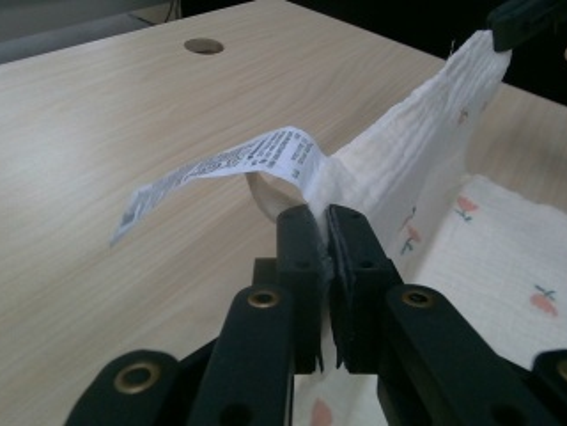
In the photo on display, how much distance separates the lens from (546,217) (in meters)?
0.326

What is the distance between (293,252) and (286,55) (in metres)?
0.456

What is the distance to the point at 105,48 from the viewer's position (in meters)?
0.440

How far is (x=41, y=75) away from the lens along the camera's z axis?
383 millimetres

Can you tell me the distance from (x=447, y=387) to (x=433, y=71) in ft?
1.790

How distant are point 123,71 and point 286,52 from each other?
20.5cm

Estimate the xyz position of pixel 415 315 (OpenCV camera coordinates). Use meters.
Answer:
(0.023, 0.018, 0.066)

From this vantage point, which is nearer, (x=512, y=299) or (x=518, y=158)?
(x=512, y=299)

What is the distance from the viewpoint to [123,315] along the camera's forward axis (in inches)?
8.51

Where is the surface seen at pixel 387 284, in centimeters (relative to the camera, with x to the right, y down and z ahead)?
(2.1, 1.4, 7.7)

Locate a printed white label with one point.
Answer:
(217, 167)

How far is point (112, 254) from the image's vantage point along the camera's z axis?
0.244 m

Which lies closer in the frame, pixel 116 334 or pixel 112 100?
pixel 116 334

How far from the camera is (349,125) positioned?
39.2cm

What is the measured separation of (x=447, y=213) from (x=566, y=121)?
28.3 cm

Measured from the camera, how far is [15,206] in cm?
26.0

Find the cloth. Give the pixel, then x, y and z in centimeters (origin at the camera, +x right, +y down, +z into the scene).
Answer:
(420, 160), at (6.9, -2.6, 19.3)

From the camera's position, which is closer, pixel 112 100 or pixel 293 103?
pixel 112 100

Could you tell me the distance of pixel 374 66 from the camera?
50.5 cm
